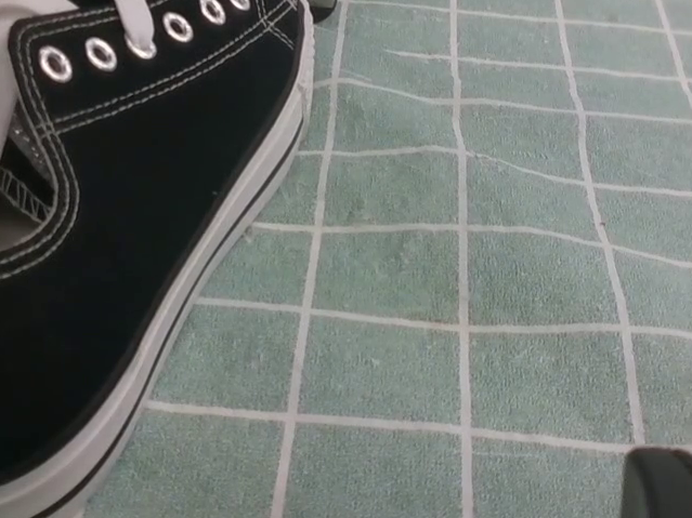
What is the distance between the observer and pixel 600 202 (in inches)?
13.89

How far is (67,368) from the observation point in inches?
8.95

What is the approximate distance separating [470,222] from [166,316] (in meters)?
0.119

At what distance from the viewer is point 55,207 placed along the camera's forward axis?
0.240m

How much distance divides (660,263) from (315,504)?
0.497 ft

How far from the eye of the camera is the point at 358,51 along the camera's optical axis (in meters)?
0.420

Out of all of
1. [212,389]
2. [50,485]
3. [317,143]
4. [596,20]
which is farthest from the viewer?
[596,20]

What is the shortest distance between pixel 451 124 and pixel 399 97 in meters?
0.026

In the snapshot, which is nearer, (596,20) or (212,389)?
(212,389)

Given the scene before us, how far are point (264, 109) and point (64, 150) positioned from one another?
0.091 m

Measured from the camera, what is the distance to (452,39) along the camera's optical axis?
0.435 m

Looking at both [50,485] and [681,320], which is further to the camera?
[681,320]

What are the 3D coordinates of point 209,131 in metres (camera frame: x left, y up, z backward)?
(0.042, 0.040, -0.308)

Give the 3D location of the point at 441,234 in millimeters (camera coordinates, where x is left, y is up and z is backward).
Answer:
(-32, 8, -333)

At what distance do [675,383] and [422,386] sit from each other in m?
0.076

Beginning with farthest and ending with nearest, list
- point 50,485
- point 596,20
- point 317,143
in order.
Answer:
point 596,20 > point 317,143 > point 50,485

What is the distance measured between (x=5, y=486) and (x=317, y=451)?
0.080m

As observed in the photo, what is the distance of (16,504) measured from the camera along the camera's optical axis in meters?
0.228

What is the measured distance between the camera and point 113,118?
0.909 ft

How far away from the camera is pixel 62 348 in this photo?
0.226 metres

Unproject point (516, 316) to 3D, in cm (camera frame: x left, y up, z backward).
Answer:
(-5.3, -1.8, -30.6)

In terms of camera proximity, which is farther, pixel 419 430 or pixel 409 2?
pixel 409 2

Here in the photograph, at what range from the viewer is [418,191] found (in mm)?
350
